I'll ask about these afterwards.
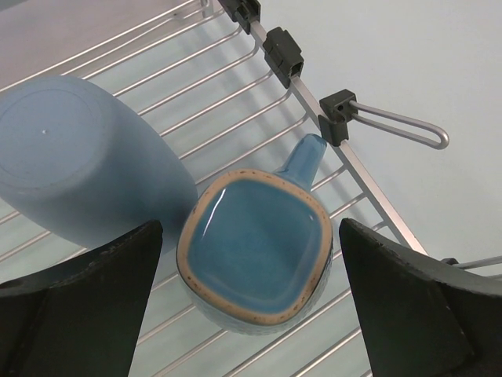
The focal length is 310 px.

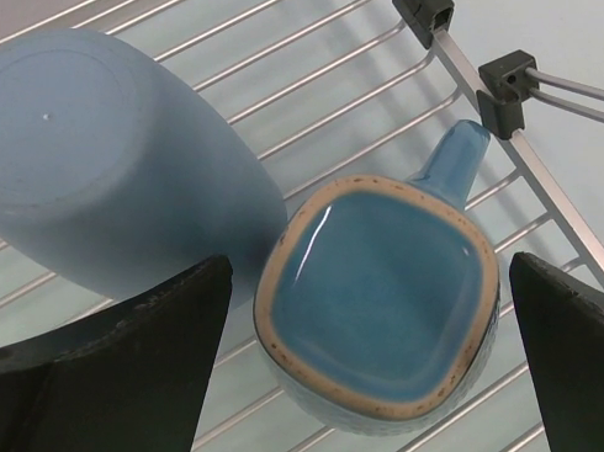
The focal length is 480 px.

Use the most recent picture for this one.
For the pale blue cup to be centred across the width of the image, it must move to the right.
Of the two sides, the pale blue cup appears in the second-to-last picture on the left.
